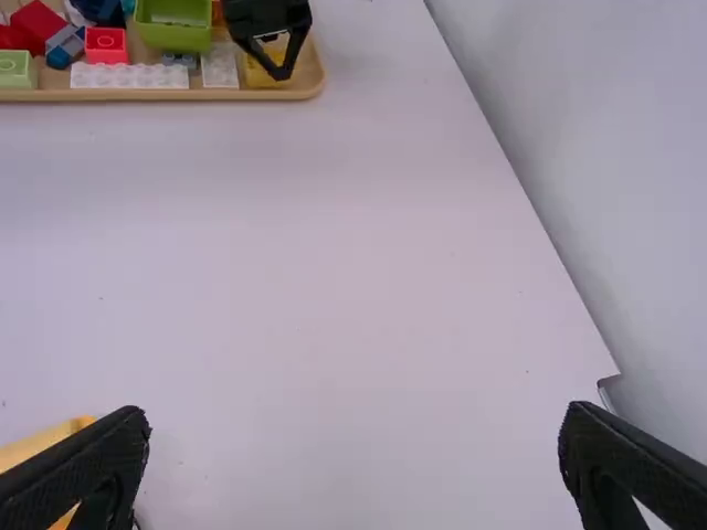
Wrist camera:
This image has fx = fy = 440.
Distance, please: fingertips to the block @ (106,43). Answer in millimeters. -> Roughly 438 mm.
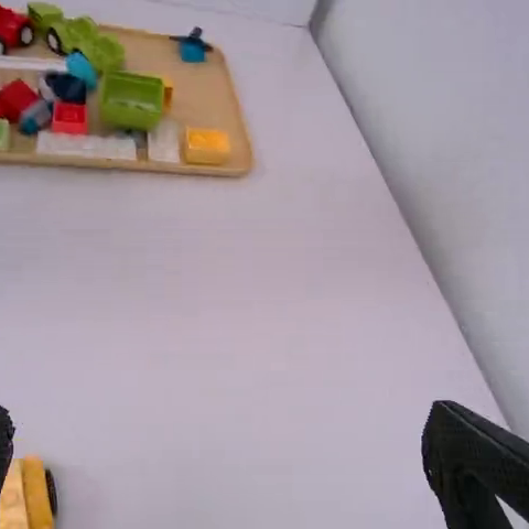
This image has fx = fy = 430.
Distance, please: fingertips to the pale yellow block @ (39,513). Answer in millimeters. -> Roughly 202 mm.
